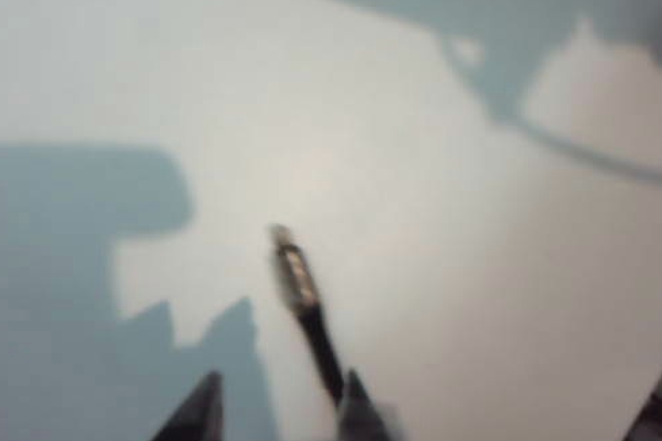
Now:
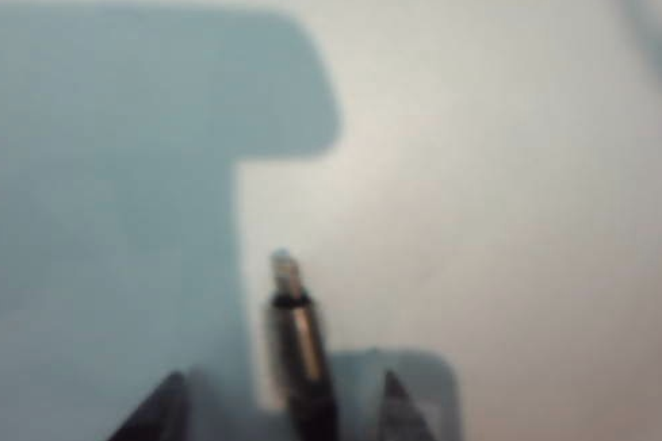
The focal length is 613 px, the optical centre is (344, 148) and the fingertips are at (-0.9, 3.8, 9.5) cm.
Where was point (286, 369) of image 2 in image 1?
[288, 287]
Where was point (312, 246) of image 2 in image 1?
[291, 219]
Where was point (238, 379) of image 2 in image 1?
[261, 302]
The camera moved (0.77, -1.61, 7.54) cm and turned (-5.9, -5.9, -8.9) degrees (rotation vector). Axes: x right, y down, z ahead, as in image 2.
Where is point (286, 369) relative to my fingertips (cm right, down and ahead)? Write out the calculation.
In image 1: (288, 287)
Lens distortion: small
With the camera's turn undone = (288, 287) rotated by (5.9, 5.9, 8.9) degrees = (336, 216)
Parallax in y = 216 − 369 = -153 px
Pixels from centre = 216 − 148 = 68 px
Depth = (focal length × move down − pixels from centre × move ahead) / parallax = (613 × (-1.61) − 68 × 7.54) / (-153) = (-986.93 − 512.72) / (-153) = -1499.65 / (-153) = 9.8 cm
Right of the camera = (x − centre x) × depth / focal length = (286 − 344) × 9.8 / 613 = -0.9 cm
Down from the camera = (y − centre y) × depth / focal length = (369 − 148) × 9.8 / 613 = 3.5 cm
Offset = (right, down, depth) − fingertips = (-0.9, 3.5, 9.8) − (-0.9, 3.8, 9.5) = (0.0, -0.3, 0.3) cm
Between the fingers? yes
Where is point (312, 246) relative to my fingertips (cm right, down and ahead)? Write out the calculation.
In image 1: (291, 219)
Lens distortion: small
With the camera's turn undone = (291, 219) rotated by (5.9, 5.9, 8.9) degrees = (349, 152)
Parallax in y = 152 − 246 = -94 px
Pixels from centre = 152 − 148 = 4 px
Depth = (focal length × move down − pixels from centre × move ahead) / parallax = (613 × (-1.61) − 4 × 7.54) / (-94) = (-986.93 − 30.16) / (-94) = -1017.09 / (-94) = 10.8 cm
Right of the camera = (x − centre x) × depth / focal length = (312 − 344) × 10.8 / 613 = -0.6 cm
Down from the camera = (y − centre y) × depth / focal length = (246 − 148) × 10.8 / 613 = 1.7 cm
Offset = (right, down, depth) − fingertips = (-0.6, 1.7, 10.8) − (-0.9, 3.8, 9.5) = (0.3, -2.1, 1.3) cm
Between the fingers? no
